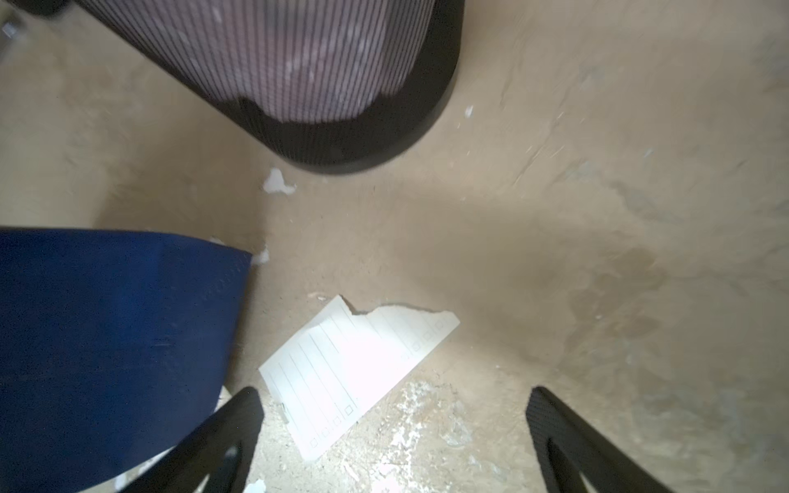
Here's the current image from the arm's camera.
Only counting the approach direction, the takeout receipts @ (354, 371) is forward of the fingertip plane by 7.0 cm.
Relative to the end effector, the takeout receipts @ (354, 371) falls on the left.
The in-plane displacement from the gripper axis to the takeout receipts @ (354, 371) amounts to 2.7 cm to the left and 6.8 cm down.
